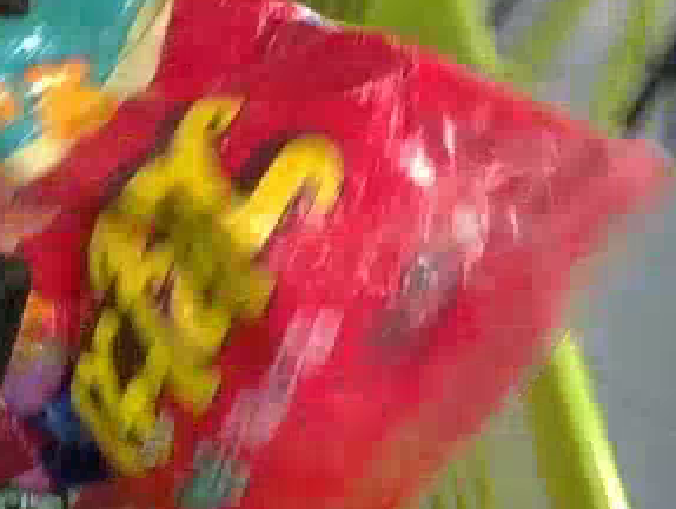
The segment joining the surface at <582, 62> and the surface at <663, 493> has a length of 1.0 m.
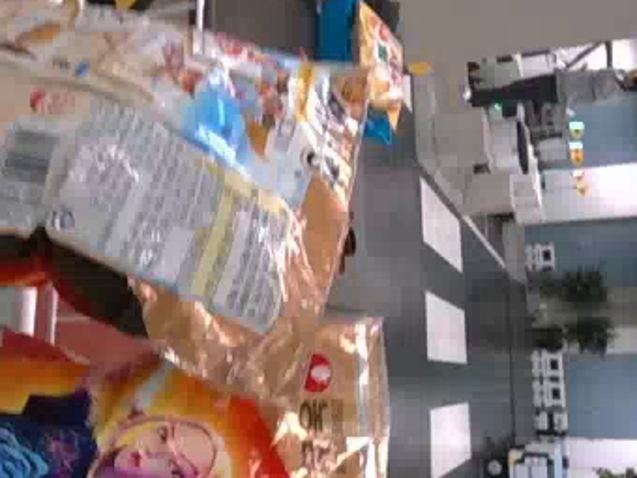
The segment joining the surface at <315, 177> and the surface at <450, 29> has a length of 1.7 m.
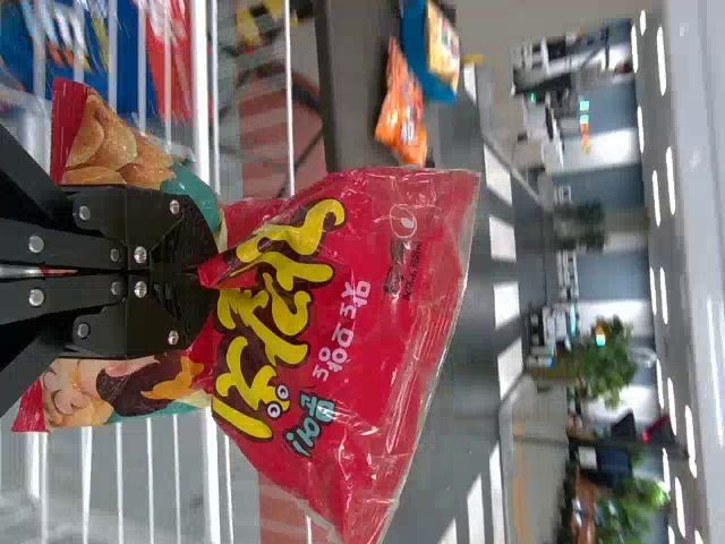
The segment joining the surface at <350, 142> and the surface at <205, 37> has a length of 0.6 m.
